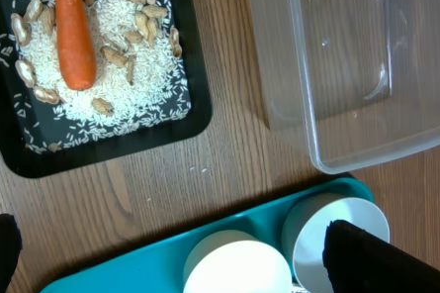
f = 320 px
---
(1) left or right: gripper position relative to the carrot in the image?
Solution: right
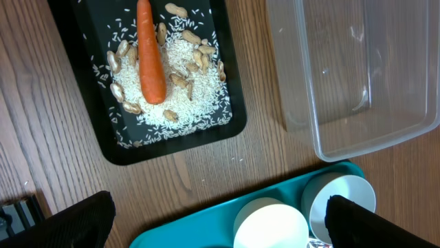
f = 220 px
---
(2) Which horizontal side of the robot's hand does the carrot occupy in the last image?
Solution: left
